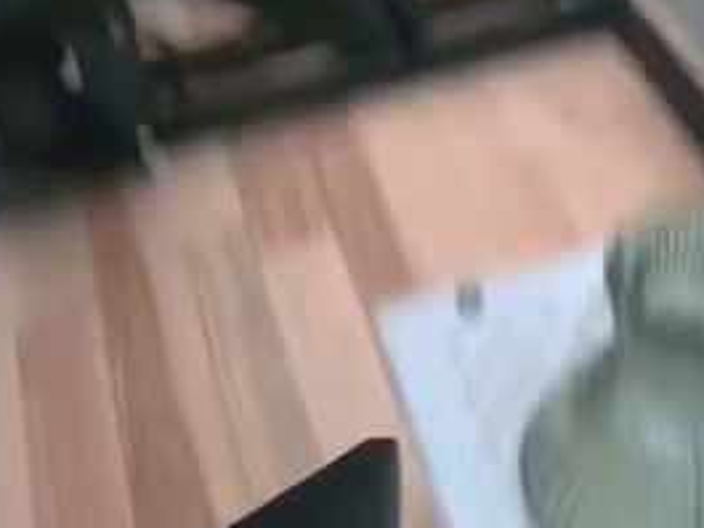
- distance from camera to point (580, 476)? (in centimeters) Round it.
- 22 cm
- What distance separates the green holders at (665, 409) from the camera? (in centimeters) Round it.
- 20 cm
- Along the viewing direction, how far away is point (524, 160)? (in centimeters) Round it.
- 52 cm
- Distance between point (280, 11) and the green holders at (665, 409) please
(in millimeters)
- 123 mm
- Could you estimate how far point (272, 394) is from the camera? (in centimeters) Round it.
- 45 cm
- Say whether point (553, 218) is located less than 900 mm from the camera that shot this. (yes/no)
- Yes
